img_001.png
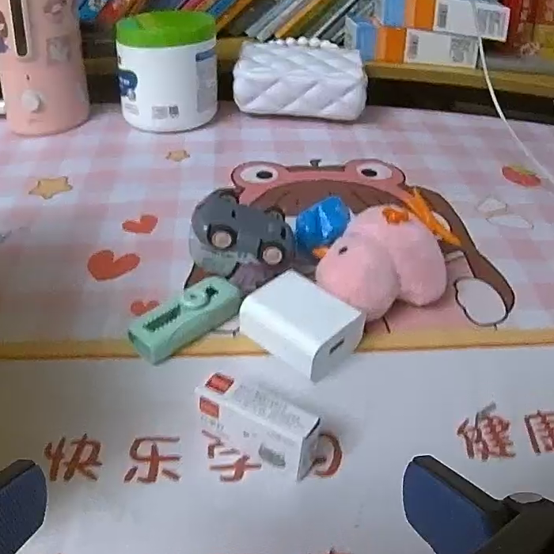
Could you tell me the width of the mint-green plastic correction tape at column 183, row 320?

about 0.027 m

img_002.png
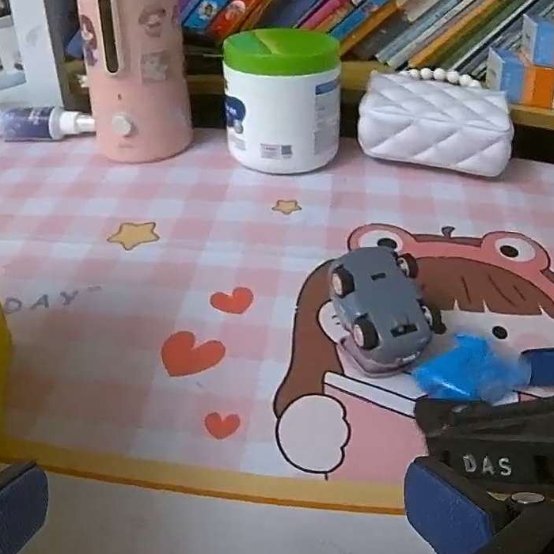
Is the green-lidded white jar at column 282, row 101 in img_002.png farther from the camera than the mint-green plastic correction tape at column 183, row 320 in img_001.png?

yes

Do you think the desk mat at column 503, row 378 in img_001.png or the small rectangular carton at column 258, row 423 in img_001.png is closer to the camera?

the small rectangular carton

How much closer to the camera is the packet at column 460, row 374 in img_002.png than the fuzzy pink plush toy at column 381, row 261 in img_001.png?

0.051 m

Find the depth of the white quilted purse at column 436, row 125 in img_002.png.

about 0.418 m

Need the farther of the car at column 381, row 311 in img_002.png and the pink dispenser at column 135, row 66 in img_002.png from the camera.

the pink dispenser

